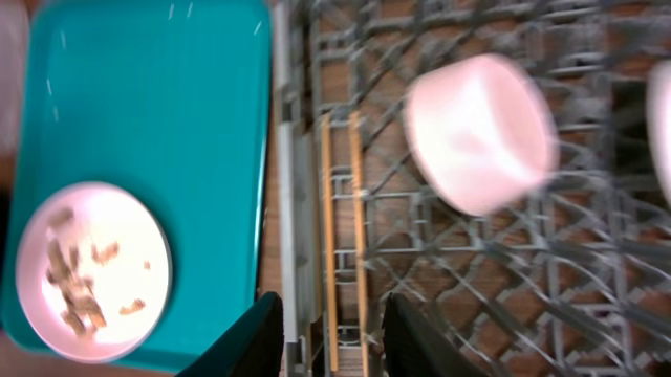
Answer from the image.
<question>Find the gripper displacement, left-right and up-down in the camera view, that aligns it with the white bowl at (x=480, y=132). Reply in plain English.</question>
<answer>Move the gripper 89 mm to the right and 16 mm up.</answer>
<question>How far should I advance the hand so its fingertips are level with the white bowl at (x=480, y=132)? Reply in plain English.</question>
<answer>That'd be 129 mm.</answer>
